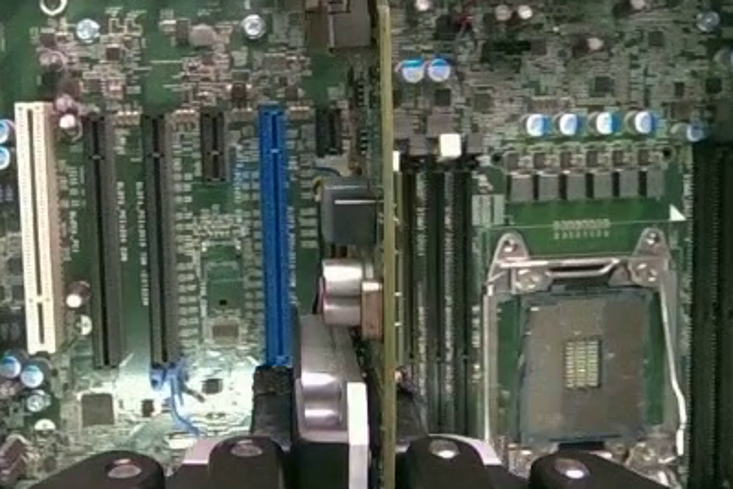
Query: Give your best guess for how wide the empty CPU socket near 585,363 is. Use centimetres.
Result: 5.4 centimetres
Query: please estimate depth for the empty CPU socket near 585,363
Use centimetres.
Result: 27.4 centimetres
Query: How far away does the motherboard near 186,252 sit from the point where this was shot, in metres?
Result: 0.261 metres
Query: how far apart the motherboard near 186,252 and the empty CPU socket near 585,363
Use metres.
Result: 0.156 metres
